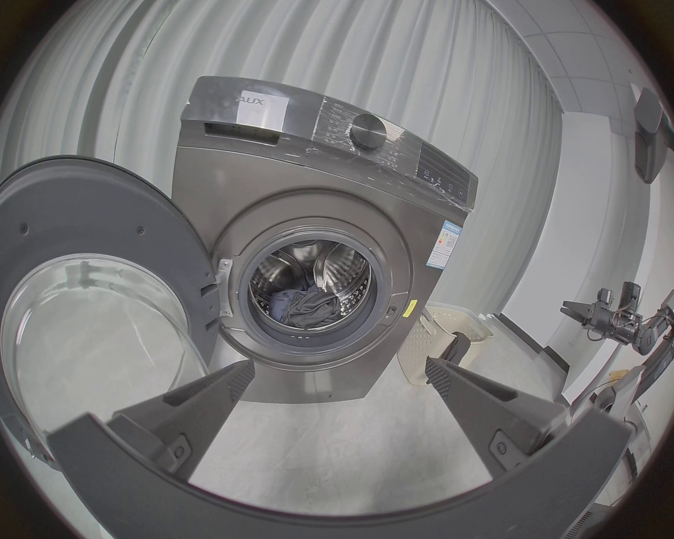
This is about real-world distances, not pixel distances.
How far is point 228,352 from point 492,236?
1.726m

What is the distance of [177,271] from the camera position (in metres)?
0.196

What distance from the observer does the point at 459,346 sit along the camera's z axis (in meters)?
0.603

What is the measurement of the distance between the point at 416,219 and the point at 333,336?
35.9 centimetres

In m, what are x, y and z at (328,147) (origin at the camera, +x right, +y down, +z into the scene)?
(-0.014, -0.186, 0.247)

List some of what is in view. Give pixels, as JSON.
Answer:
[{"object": "door glass", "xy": [96, 337]}, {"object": "drum", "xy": [339, 270]}]

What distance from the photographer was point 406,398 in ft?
2.267

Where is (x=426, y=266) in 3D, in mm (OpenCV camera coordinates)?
(207, -7, 402)

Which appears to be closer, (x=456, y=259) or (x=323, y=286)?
(x=323, y=286)

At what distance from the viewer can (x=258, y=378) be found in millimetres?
453

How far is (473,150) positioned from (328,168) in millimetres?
1146

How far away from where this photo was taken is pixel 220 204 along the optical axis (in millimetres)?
257

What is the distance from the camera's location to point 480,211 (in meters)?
1.046

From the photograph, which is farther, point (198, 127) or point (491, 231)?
point (491, 231)

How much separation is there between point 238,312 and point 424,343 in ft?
2.452

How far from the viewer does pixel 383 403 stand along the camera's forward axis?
0.655 m

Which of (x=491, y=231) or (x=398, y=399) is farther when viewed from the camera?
(x=491, y=231)

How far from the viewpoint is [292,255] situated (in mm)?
624
